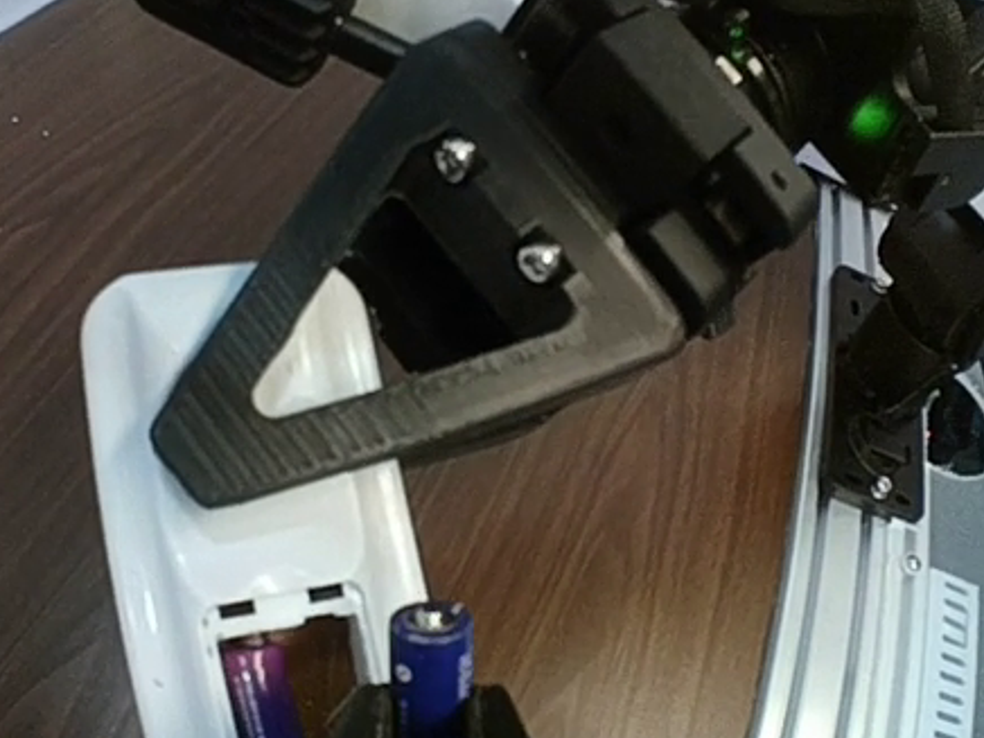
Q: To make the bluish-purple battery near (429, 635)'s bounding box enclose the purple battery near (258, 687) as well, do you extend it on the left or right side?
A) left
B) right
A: A) left
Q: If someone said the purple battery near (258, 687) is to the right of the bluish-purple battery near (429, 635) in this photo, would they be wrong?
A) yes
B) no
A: A) yes
